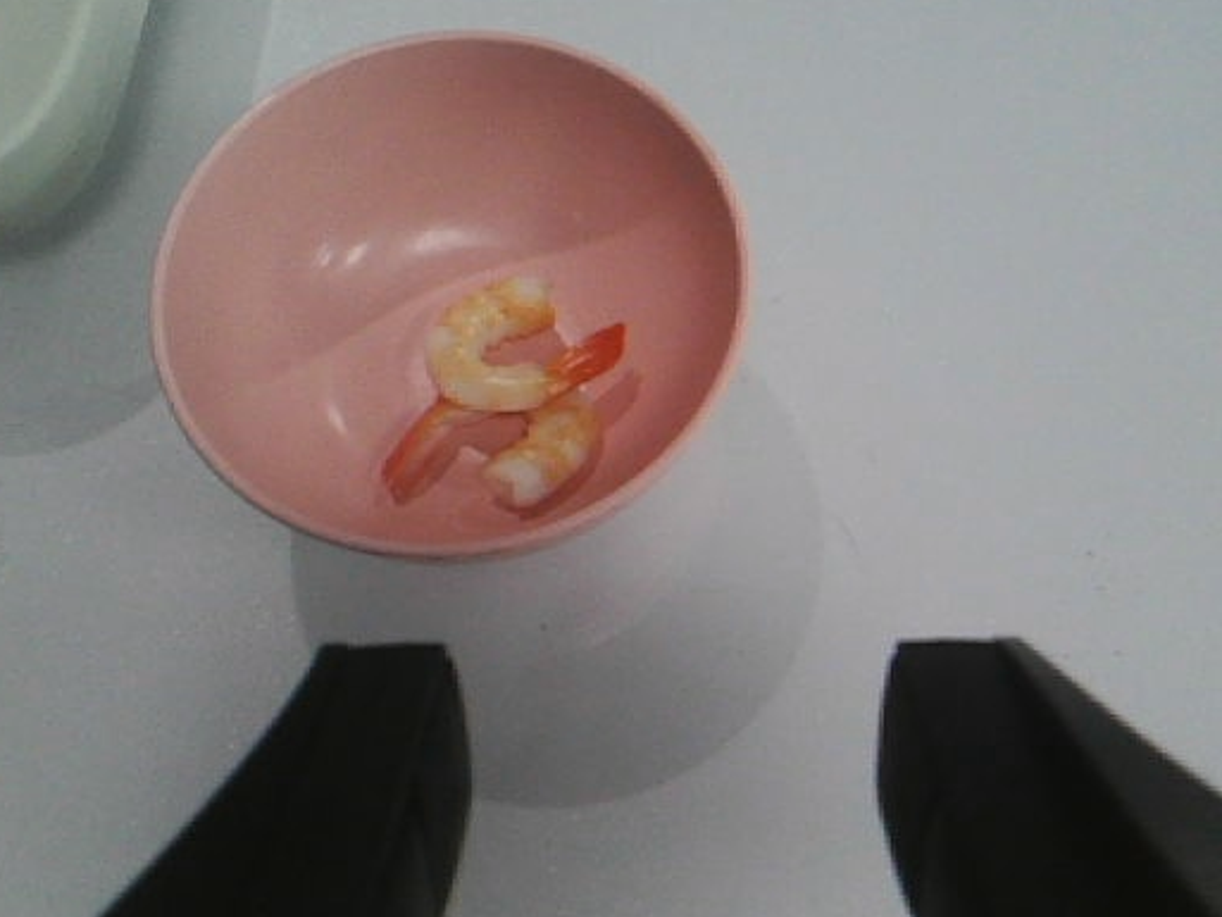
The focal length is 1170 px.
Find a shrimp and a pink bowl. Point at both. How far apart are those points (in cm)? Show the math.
Shrimp: pixel (506, 310), depth ≈ 31.2 cm
Pink bowl: pixel (427, 167), depth ≈ 31.3 cm
Gap in the image plane ≈ 4.3 cm
Depth gap = 31.3 − 31.2 = 0.1 cm
Straight-line distance = √(gap in the image plane² + depth gap²) = √(4.3² + 0.1²) = 4.3 cm
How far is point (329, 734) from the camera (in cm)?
9.8
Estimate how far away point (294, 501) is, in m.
0.261
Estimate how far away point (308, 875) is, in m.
0.082
